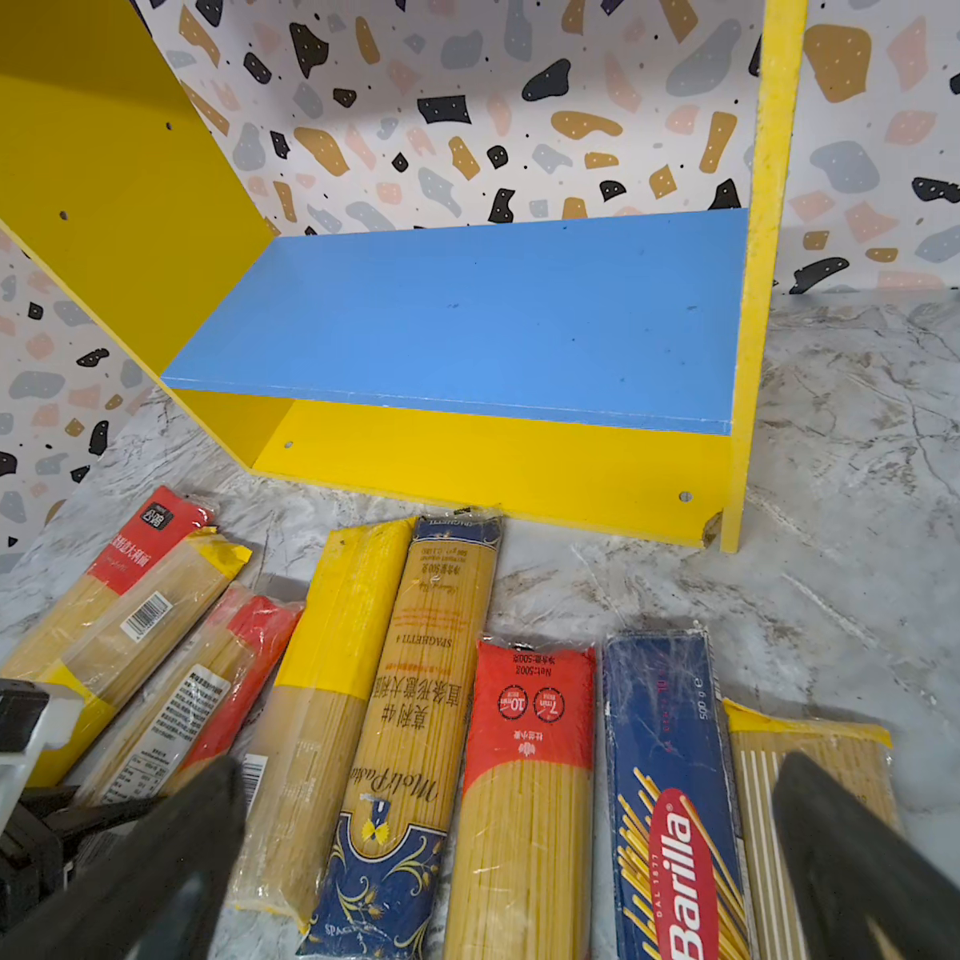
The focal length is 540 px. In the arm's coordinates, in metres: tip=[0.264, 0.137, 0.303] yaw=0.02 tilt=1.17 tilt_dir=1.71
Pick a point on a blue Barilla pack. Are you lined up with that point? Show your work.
Blue Barilla pack: at (679, 885)
Going straight down, the gripper lands at: (633, 889)
Gap right in the image ≈ 0.024 m
Gap up in the image ≈ 0.001 m
Image right, in the arm's axes = (cos(yaw), sin(yaw)) = (cos(0.02), sin(0.02)) = (1.000, 0.020)
Image up, in the arm's axes = (-sin(yaw), cos(yaw)) = (-0.020, 1.000)
Move = gap right · image right + gap up · image up = 0.024 · (1.000, 0.020) + 0.001 · (-0.020, 1.000) = (0.024, 0.001) m
Target = tip + move = (0.264, 0.137) + (0.024, 0.001) = (0.288, 0.138) m
Distance to move = √(0.024² + 0.001²) = 0.024 m
Lined up (within 0.02 m)? 0.024 ≥ 0.02, so no
